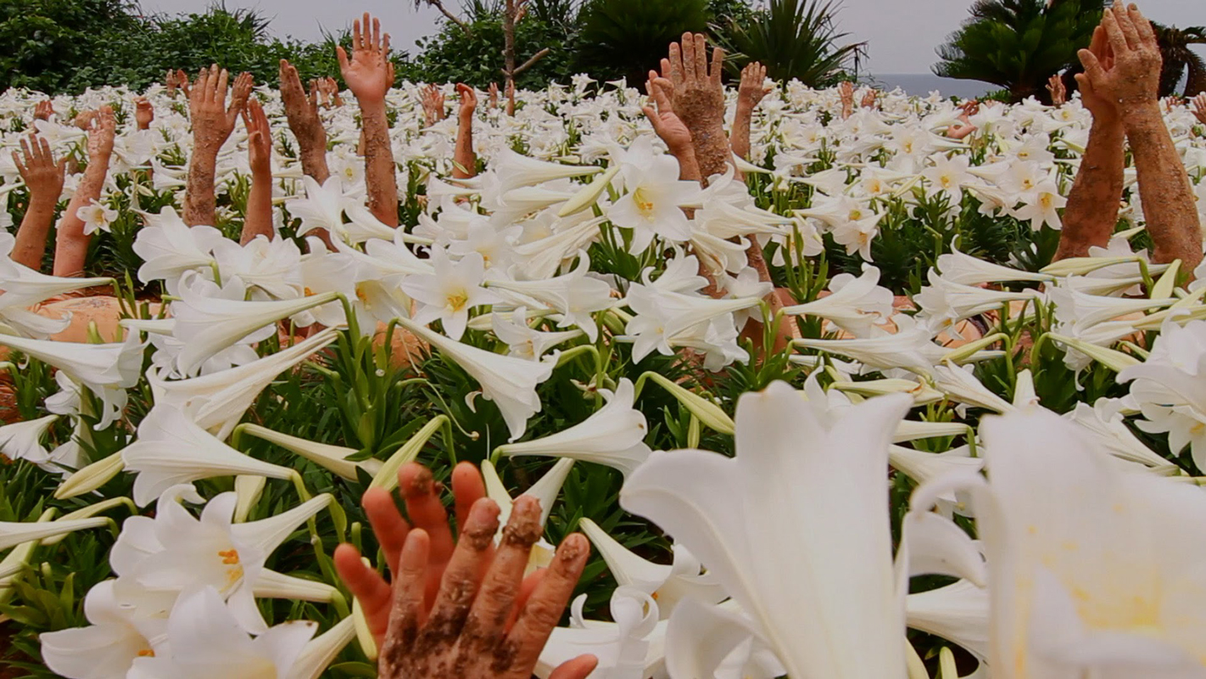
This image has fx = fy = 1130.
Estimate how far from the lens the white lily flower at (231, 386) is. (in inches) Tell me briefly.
About 34.4 inches from the camera.
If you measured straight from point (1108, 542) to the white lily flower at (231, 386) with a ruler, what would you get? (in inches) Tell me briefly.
About 25.1 inches.
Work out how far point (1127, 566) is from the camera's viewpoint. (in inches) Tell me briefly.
Roughly 19.4 inches from the viewpoint.
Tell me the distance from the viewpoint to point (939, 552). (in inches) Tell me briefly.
Depth: 20.6 inches.
